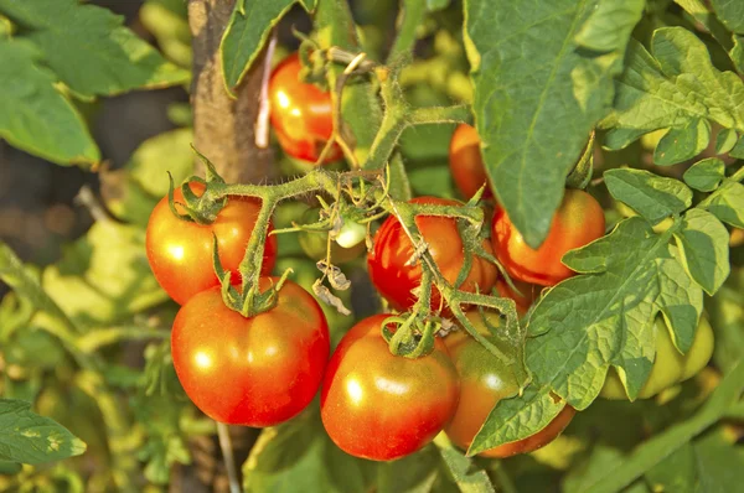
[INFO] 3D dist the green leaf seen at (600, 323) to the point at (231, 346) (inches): 6
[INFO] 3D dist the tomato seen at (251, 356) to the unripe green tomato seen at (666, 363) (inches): 7
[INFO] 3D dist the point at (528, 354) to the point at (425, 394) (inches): 2
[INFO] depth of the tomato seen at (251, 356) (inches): 23
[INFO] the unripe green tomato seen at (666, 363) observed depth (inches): 24
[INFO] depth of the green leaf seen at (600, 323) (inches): 23
